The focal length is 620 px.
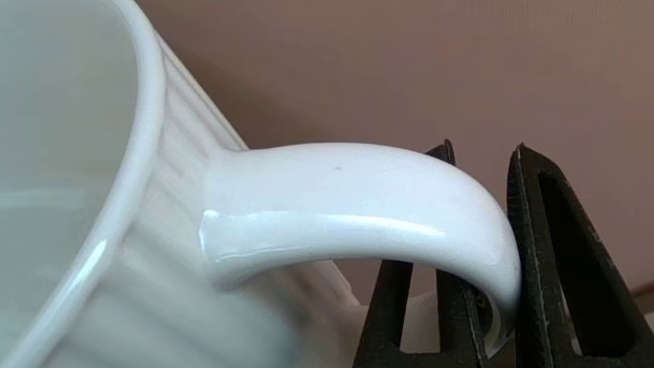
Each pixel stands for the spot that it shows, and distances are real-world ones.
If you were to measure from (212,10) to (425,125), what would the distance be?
0.139 m

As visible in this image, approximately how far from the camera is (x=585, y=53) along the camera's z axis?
1.000ft

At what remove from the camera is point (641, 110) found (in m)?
0.328

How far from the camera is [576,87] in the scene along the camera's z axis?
32.6cm

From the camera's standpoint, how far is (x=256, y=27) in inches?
13.67

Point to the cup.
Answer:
(16, 241)

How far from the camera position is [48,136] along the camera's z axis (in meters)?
0.131

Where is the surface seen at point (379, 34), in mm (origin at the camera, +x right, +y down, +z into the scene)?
(29, -79, 330)

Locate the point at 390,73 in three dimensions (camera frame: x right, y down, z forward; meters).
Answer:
(0.037, -0.063, 0.351)

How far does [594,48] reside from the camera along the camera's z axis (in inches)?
11.86

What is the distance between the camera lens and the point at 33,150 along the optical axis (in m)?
0.133

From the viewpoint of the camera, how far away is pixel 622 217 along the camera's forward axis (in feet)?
1.364

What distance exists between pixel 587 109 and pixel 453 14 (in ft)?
0.333
